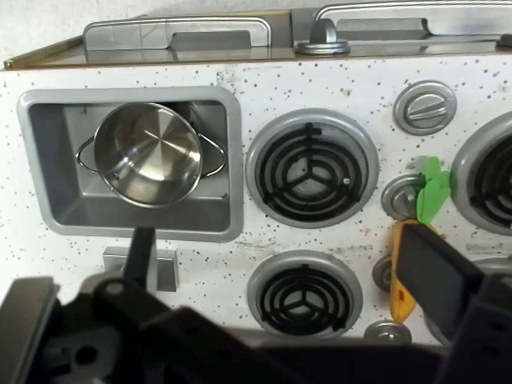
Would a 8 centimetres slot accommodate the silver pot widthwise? no
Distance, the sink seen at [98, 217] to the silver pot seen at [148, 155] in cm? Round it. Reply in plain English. The direct distance between the sink and the silver pot works out to 11 centimetres.
